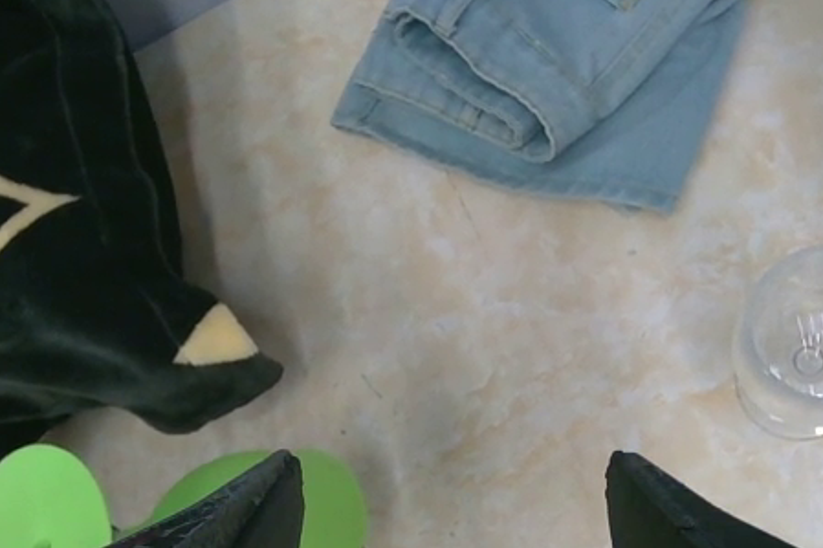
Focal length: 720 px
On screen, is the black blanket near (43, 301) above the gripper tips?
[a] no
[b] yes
b

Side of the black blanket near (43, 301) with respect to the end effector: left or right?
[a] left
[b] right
a

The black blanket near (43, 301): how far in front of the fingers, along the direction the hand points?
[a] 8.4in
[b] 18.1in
a

